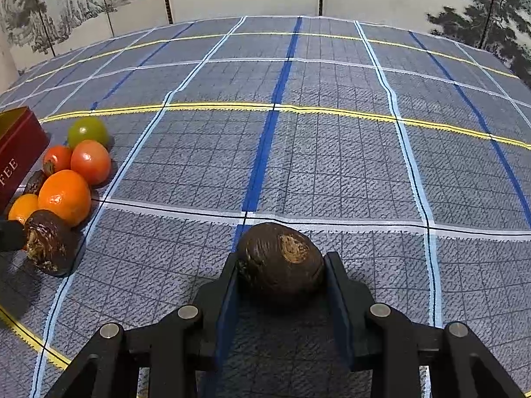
In this image, would the dark brown wrinkled fruit at <280, 265> be right or left of the green tomato at <87, 127>?
right
Does the dark brown wrinkled fruit at <280, 265> measure over 80 millimetres across? (yes/no)
no
For the green tomato at <87, 127> to reach the dark brown wrinkled fruit at <280, 265>, which depth direction relative to the camera is needed: farther or closer?
closer
